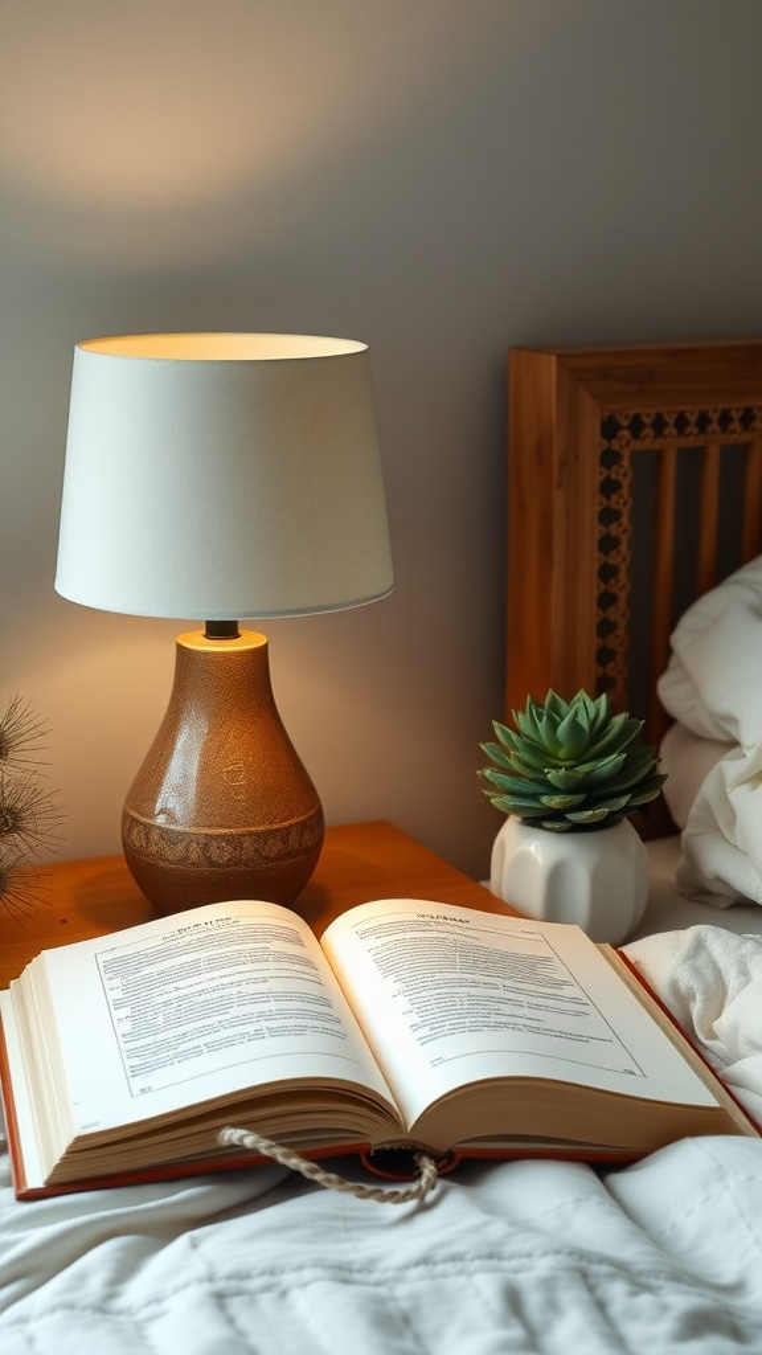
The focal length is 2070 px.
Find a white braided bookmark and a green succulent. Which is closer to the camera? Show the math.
White braided bookmark: at (331, 1177), depth ≈ 113.8 cm
Green succulent: at (569, 765), depth ≈ 146.5 cm
Depths: 113.8 < 146.5
Closer: white braided bookmark
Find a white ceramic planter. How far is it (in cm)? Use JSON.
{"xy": [574, 877], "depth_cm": 145.3}
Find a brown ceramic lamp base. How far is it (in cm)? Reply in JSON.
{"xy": [222, 787], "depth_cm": 140.5}
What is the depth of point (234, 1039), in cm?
118.6
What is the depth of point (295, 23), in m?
1.493
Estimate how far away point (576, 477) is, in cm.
159.1
